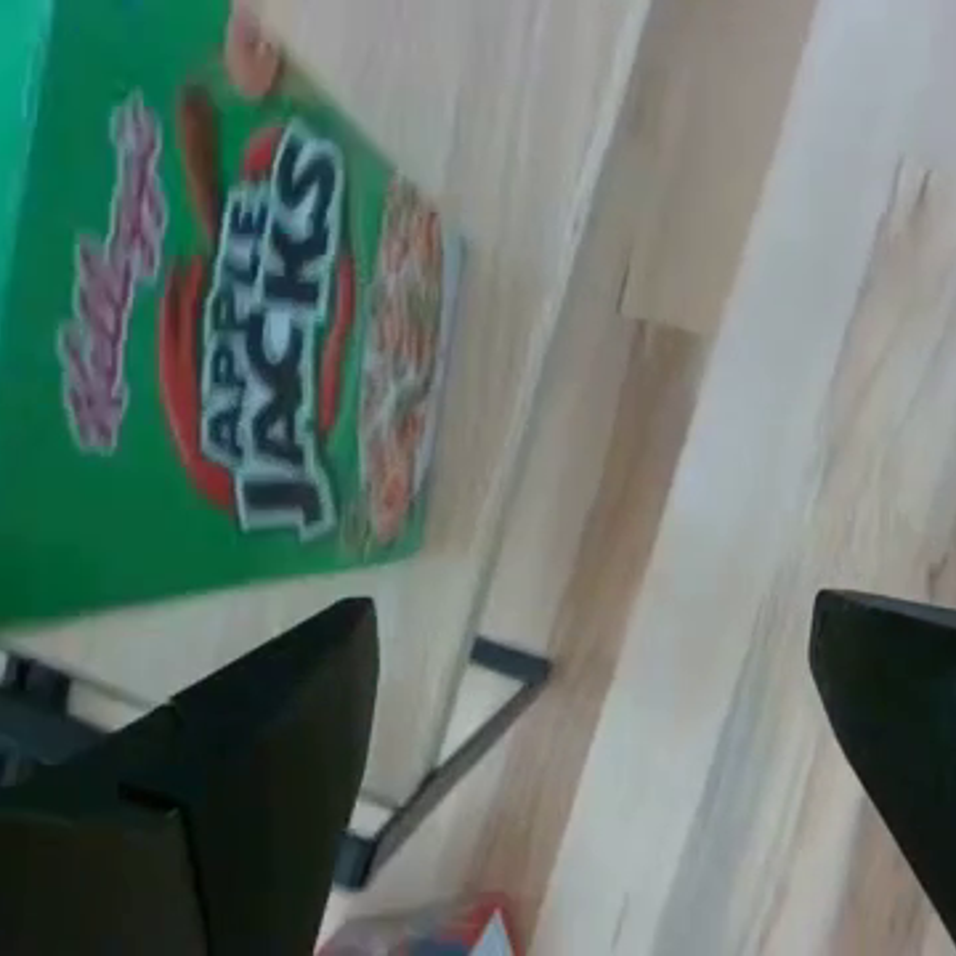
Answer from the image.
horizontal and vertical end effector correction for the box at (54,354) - 0.055 m left and 0.039 m up.
